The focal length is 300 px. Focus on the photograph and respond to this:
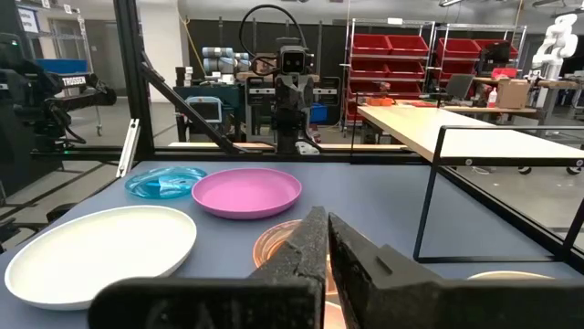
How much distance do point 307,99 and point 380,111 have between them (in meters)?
0.176

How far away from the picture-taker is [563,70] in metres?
3.138

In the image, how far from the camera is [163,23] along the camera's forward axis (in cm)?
404.2

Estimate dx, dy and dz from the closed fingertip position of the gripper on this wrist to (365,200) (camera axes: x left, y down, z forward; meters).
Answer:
(-0.122, 0.042, 0.435)

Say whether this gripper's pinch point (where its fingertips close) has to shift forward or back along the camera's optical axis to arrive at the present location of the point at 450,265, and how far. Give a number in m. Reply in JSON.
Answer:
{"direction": "forward", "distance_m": 0.262}

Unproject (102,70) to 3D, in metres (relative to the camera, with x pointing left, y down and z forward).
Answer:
(2.485, -1.260, 3.835)

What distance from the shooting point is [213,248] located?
1.290ft

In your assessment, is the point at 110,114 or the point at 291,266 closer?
the point at 291,266

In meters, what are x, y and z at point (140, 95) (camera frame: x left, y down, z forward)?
(0.354, -0.167, 0.686)

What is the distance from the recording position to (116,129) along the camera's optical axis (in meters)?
3.444

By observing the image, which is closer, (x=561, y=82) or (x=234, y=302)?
(x=234, y=302)

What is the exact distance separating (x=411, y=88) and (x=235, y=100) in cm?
249.7

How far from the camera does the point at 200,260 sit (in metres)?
0.370

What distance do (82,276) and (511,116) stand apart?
4453 mm

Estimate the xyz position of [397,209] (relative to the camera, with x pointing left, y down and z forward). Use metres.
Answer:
(-0.181, 0.073, 0.515)

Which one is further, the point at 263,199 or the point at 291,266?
the point at 263,199

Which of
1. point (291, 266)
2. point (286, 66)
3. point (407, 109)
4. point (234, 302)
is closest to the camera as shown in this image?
point (234, 302)

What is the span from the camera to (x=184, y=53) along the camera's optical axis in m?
4.159

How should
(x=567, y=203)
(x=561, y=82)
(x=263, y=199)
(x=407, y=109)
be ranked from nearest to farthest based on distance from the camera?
(x=263, y=199) < (x=407, y=109) < (x=567, y=203) < (x=561, y=82)

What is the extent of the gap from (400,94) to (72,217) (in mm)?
4012

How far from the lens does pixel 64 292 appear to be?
0.298 m

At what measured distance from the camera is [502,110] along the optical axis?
117.03 inches

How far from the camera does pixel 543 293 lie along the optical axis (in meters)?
0.036

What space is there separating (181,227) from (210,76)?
2634 millimetres

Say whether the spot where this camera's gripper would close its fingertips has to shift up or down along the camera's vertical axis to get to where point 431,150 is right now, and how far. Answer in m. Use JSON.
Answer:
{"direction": "up", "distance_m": 0.039}

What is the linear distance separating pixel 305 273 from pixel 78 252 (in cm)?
41.3

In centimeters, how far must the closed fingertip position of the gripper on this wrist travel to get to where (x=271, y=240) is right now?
31.8
